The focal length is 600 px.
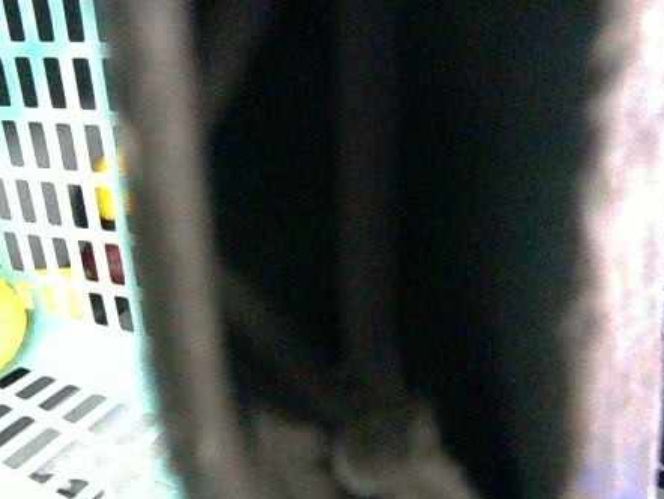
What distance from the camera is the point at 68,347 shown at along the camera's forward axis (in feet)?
1.010

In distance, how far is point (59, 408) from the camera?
0.916 feet

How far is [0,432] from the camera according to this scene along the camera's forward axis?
27.0 cm

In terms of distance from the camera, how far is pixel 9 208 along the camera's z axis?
1.007 ft

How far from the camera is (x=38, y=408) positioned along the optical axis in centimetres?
27.9

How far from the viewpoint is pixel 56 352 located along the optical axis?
1.018ft

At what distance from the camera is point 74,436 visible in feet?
0.851

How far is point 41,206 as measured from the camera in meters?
0.301
